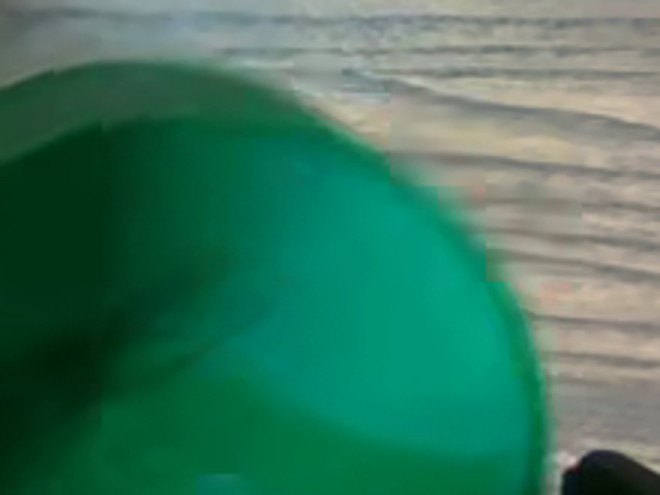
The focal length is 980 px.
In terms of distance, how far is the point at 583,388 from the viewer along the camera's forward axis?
7.86 inches

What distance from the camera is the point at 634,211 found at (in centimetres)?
19.2

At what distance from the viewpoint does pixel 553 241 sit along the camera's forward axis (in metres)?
0.188

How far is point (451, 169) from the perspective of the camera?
177 mm

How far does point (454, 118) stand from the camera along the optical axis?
0.572 feet

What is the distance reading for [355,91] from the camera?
6.56 inches

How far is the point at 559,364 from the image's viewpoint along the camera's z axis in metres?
0.196
